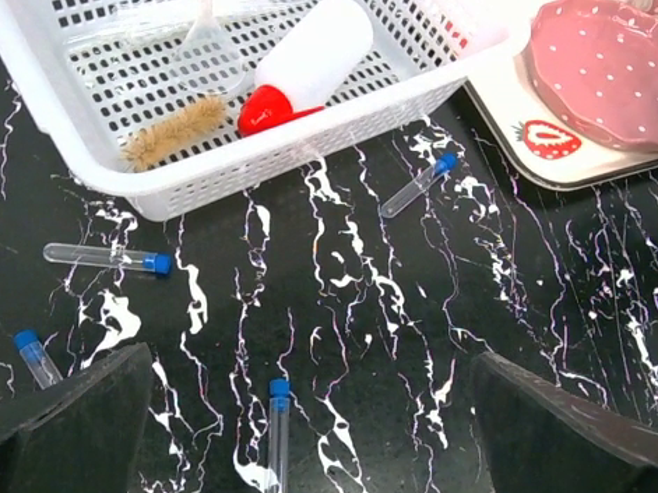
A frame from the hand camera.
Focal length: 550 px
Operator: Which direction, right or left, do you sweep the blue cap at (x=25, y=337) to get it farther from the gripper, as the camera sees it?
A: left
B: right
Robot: A
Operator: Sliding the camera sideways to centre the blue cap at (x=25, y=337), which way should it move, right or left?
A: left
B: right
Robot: A
